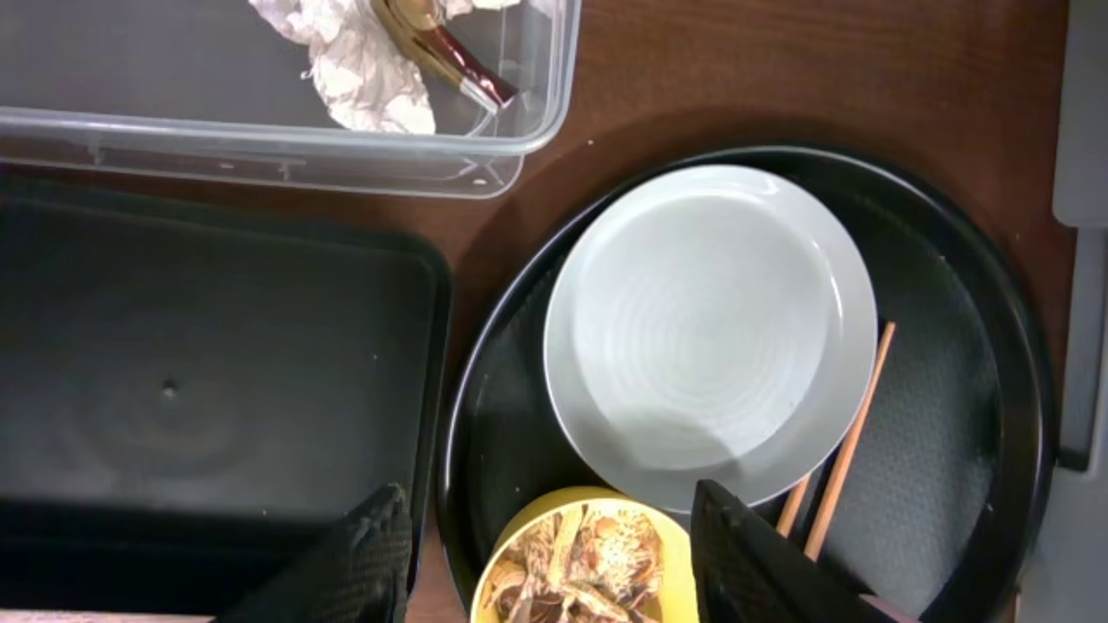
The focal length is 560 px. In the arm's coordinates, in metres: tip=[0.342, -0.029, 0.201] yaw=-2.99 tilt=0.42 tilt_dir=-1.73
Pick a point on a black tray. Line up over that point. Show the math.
Black tray: at (944, 495)
Going straight down, the gripper lands at: (500, 352)
Gap right in the image ≈ 0.279 m
Gap up in the image ≈ -0.095 m
Image right, in the arm's axes = (cos(yaw), sin(yaw)) = (cos(-2.99), sin(-2.99)) = (-0.989, -0.151)
Image up, in the arm's axes = (-sin(yaw), cos(yaw)) = (0.151, -0.989)
Move = gap right × image right + gap up × image up = 0.279 × (-0.989, -0.151) + (-0.095) × (0.151, -0.989) = (-0.290, 0.052) m
Goal = tip + move = (0.342, -0.029) + (-0.290, 0.052) = (0.052, 0.023) m
Length of the move = √((-0.290)² + 0.052²) = 0.295 m
Already lined up (within 0.02 m)? 0.295 ≥ 0.02, so no
